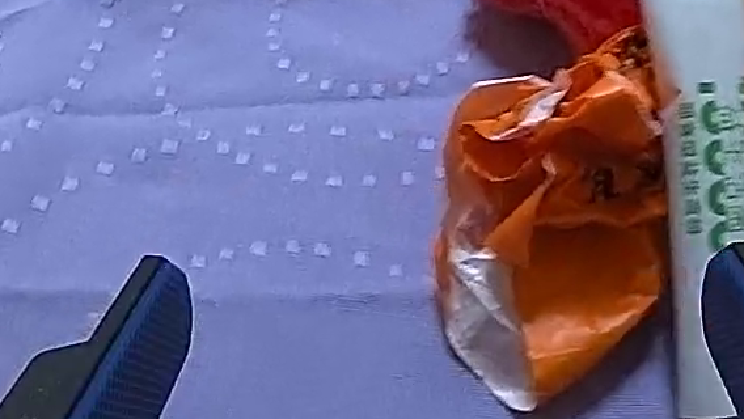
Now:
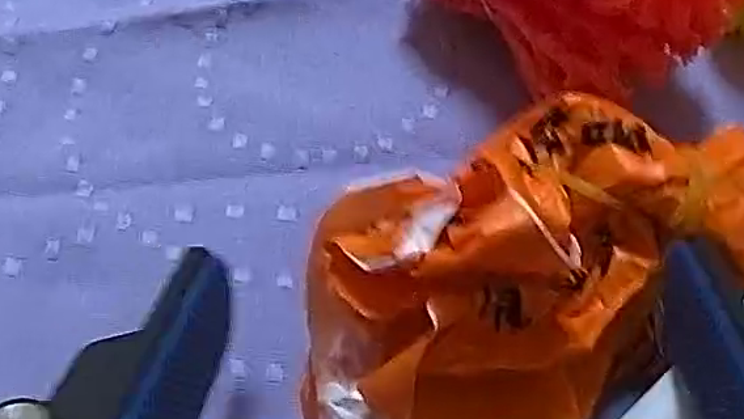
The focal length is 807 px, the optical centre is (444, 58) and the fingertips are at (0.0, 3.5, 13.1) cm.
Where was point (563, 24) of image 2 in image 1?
[611, 8]
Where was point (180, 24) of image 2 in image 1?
out of view
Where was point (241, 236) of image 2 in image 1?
[302, 146]
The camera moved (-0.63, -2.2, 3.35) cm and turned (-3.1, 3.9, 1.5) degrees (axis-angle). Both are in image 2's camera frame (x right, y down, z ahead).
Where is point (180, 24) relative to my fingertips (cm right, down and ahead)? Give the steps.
In image 1: out of view, so can't triangulate
Depth by eye ≈ 18.3 cm
Right of the camera ≈ -6.2 cm
Down from the camera ≈ -0.8 cm
Offset = (right, down, depth) − fingertips = (-6.2, -0.8, 18.3) − (0.0, 3.5, 13.1) = (-6.2, -4.3, 5.2) cm
Between the fingers? no
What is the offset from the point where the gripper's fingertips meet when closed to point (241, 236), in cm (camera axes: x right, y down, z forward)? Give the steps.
In image 1: (302, 146)
Lens distortion: small
Corrected for the turn = (302, 146) rotated by (3.1, -3.9, -1.5) degrees = (247, 107)
Parallax in y = 107 − 236 = -129 px
Pixels from centre = 107 − 58 = 49 px
Depth = (focal length × move down − pixels from centre × move ahead) / parallax = (807 × (-2.2) − 49 × 3.35) / (-129) = (-1775.4 − 164.15) / (-129) = -1939.55 / (-129) = 15.0 cm
Right of the camera ≈ -3.9 cm
Down from the camera ≈ 3.4 cm
Offset = (right, down, depth) − fingertips = (-3.9, 3.4, 15.0) − (0.0, 3.5, 13.1) = (-3.9, -0.1, 1.9) cm
Between the fingers? no
